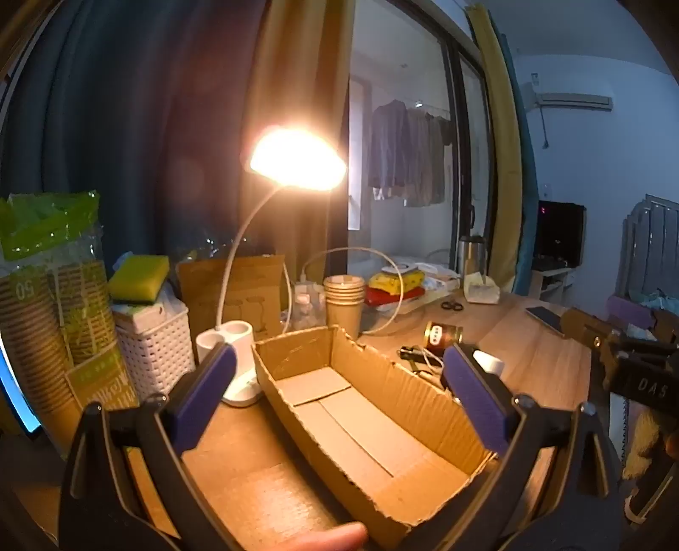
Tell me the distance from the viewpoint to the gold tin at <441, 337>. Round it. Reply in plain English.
Along the camera's viewing axis, the gold tin at <441, 337> is 38 cm out.

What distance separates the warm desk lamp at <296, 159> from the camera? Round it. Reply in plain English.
The warm desk lamp at <296, 159> has a depth from the camera of 23 cm.

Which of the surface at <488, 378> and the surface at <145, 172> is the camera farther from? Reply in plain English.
From the camera's viewpoint, the farther of the surface at <488, 378> and the surface at <145, 172> is the surface at <145, 172>.

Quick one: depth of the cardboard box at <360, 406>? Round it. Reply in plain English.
From where the picture was taken, the cardboard box at <360, 406> is about 29 cm away.

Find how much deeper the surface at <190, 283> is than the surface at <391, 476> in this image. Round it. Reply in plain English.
Relative to the surface at <391, 476>, the surface at <190, 283> is further back by 14 cm.

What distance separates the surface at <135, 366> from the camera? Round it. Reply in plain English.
The estimated depth of the surface at <135, 366> from the camera is 21 cm.

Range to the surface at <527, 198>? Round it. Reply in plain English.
The estimated depth of the surface at <527, 198> from the camera is 101 cm.

